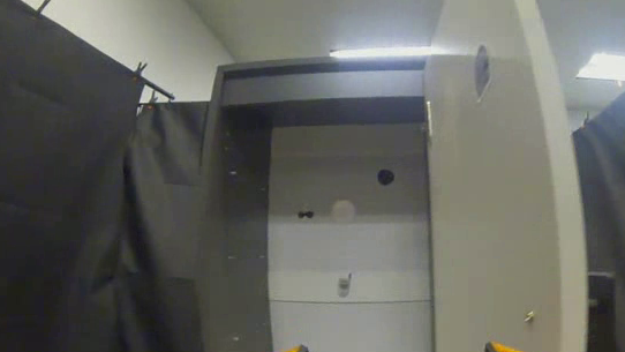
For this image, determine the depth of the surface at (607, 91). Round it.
290 cm

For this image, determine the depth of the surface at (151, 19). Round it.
208 cm

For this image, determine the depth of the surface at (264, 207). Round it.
81 cm

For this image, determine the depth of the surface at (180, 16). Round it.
241 cm

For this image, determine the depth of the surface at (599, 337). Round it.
88 cm

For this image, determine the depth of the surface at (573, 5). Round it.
193 cm

